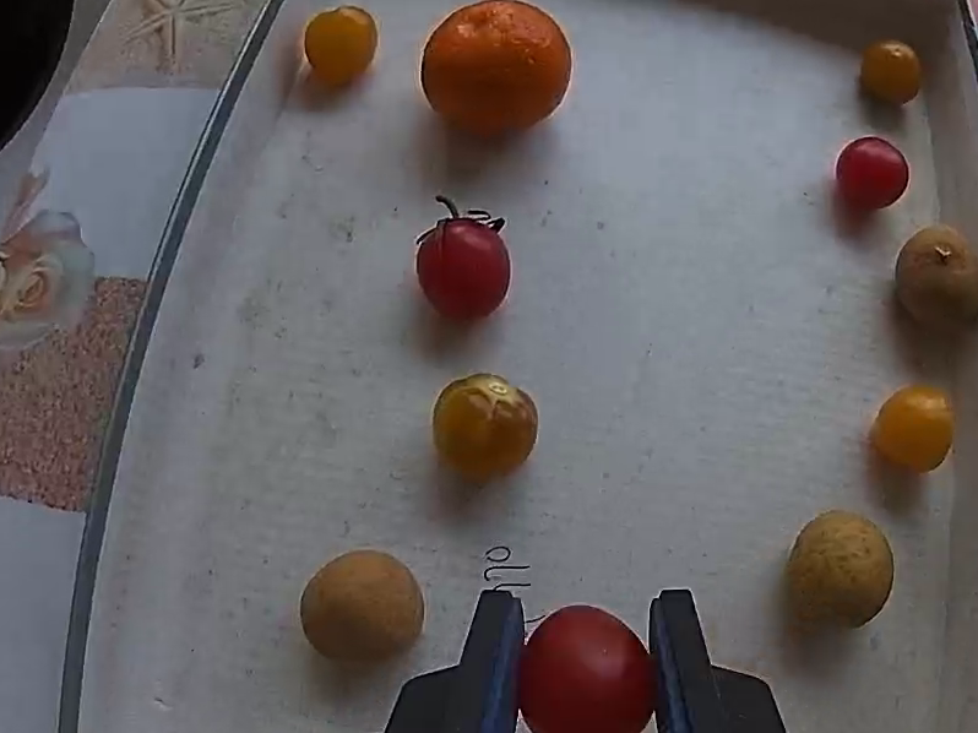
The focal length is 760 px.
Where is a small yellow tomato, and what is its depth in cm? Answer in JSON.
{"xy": [481, 424], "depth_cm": 15.4}
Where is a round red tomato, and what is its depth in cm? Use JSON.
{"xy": [869, 164], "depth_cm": 19.4}
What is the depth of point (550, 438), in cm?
17.6
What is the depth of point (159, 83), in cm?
18.8
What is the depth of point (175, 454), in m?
0.161
